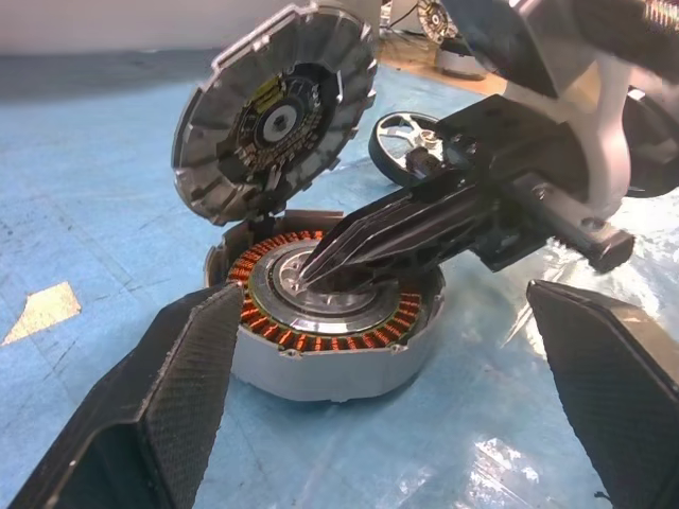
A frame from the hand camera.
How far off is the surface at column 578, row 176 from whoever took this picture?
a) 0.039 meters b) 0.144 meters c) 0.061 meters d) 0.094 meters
b
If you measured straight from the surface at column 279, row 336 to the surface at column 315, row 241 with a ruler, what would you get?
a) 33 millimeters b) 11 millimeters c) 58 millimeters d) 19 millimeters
c
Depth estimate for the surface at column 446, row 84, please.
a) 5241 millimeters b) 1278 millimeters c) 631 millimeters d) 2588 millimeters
c
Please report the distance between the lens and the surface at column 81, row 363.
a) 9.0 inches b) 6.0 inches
b
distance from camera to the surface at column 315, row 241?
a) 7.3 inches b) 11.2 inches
a
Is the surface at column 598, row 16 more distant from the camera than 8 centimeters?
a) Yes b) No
a
